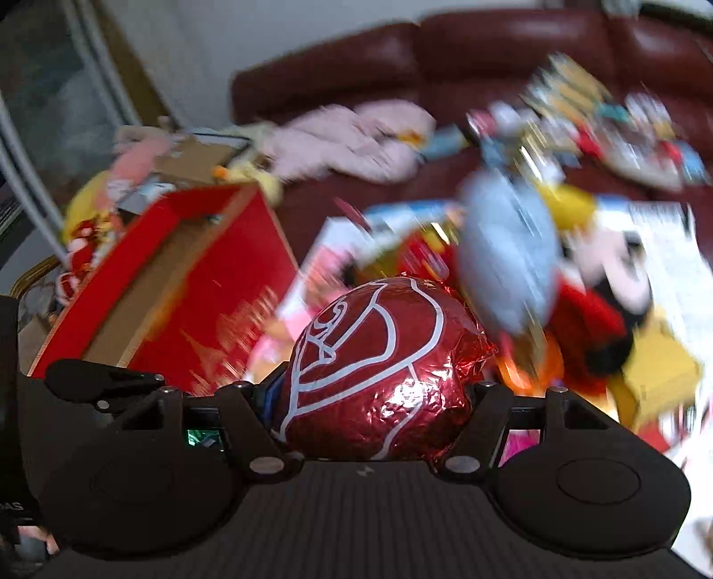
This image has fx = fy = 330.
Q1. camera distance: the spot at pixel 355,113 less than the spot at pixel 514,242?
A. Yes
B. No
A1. B

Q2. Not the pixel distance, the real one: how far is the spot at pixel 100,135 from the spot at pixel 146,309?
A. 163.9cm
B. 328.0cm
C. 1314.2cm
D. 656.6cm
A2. A

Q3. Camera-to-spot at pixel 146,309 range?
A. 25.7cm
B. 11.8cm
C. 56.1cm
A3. C

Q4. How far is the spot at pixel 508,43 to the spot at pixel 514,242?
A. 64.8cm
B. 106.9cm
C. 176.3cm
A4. B

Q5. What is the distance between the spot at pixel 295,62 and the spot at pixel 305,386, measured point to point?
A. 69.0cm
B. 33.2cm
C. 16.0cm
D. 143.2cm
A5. D

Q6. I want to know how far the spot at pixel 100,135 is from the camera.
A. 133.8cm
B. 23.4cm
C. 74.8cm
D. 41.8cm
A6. A

